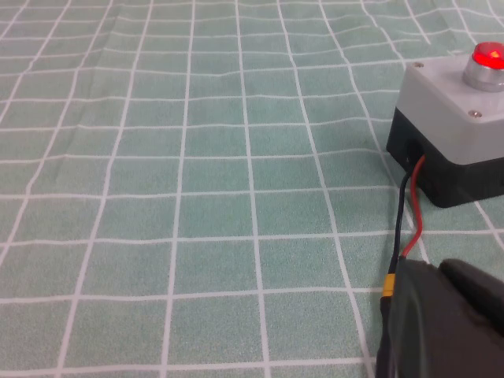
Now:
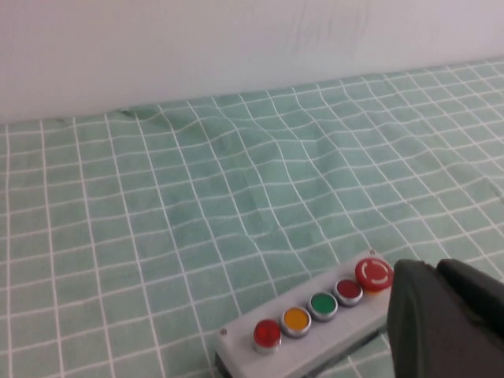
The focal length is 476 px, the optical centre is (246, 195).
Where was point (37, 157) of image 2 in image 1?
out of view
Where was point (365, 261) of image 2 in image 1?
out of view
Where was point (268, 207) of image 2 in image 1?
[464, 30]
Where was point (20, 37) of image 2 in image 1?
out of view
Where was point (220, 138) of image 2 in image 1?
out of view
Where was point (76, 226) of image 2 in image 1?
[222, 21]
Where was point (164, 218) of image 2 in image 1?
[326, 27]
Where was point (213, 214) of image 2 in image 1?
[389, 27]
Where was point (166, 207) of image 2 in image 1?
[329, 19]
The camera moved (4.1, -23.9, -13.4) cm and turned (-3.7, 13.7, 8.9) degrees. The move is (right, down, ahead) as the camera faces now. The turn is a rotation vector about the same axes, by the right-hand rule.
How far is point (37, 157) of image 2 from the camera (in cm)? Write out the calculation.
In image 1: out of view, so can't triangulate
Estimated depth ≈ 68.4 cm
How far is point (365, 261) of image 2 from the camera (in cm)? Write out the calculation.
In image 1: out of view, so can't triangulate
Estimated depth ≈ 48.6 cm
